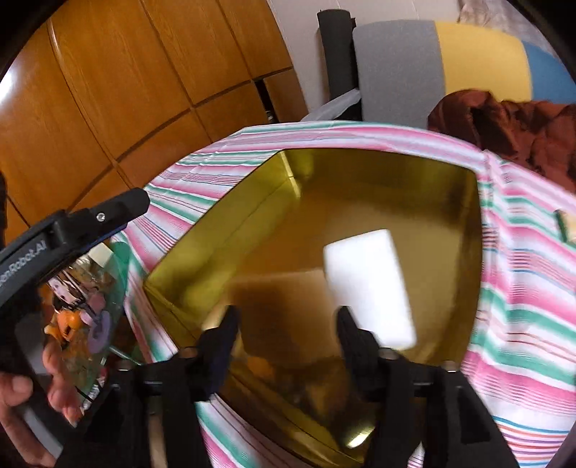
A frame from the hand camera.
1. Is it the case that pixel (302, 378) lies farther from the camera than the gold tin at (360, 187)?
no
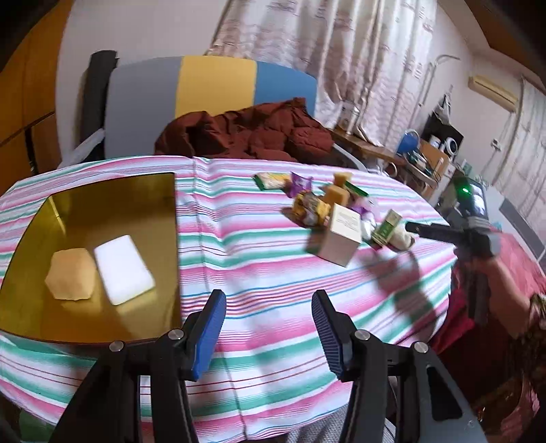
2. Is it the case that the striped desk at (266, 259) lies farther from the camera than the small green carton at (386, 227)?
no
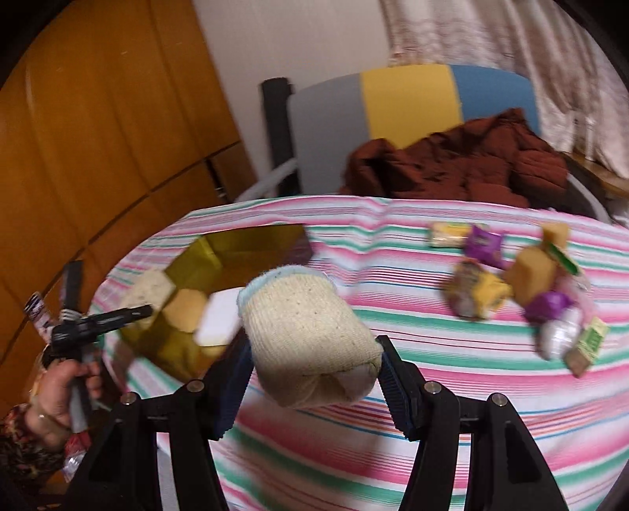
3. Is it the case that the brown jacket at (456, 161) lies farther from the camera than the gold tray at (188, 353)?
yes
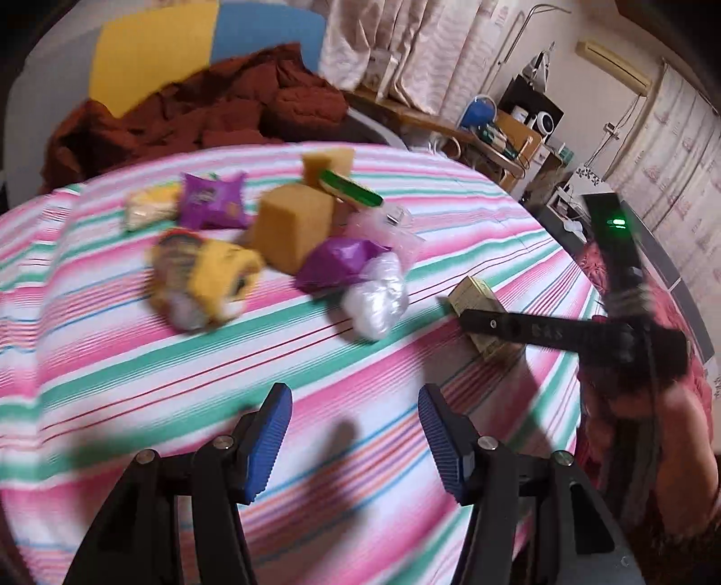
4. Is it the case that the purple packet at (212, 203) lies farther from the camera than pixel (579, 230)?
no
